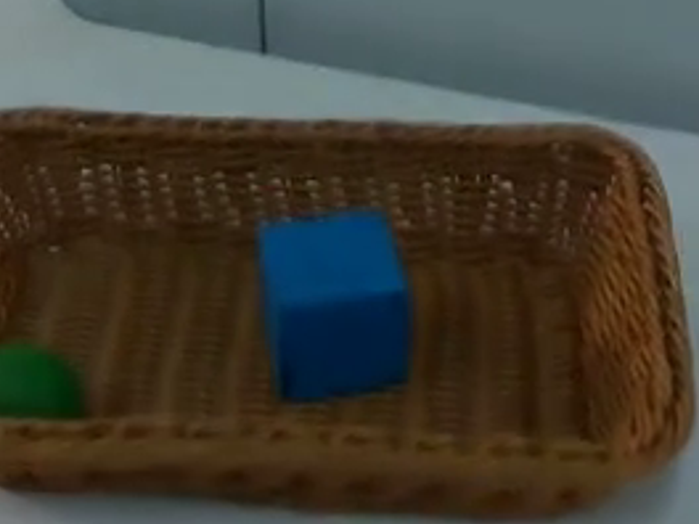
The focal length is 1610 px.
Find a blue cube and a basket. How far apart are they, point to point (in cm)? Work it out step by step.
Blue cube: at (334, 292), depth ≈ 58.7 cm
Basket: at (88, 236), depth ≈ 70.8 cm
Gap in the image plane ≈ 10.7 cm
Depth gap = 70.8 − 58.7 = 12.1 cm
Total distance = √(gap in the image plane² + depth gap²) = √(10.7² + 12.1²) = 16.2 cm
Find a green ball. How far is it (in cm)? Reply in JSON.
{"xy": [17, 382], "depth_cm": 58.1}
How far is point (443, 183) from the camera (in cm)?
67.1
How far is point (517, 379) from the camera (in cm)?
63.2
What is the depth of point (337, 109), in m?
0.800
